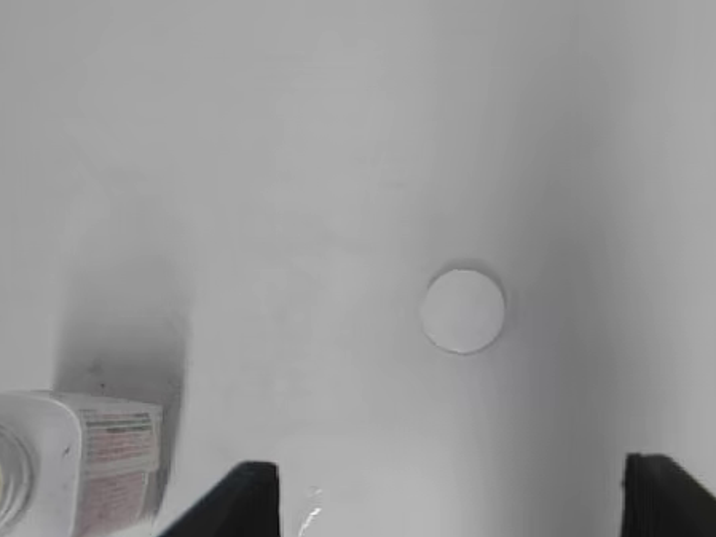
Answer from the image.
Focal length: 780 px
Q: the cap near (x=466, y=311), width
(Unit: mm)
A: 38 millimeters
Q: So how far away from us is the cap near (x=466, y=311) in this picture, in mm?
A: 360 millimeters
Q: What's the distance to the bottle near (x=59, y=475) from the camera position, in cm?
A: 26.5 centimeters
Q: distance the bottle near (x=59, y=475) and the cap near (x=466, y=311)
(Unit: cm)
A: 17.8 centimeters
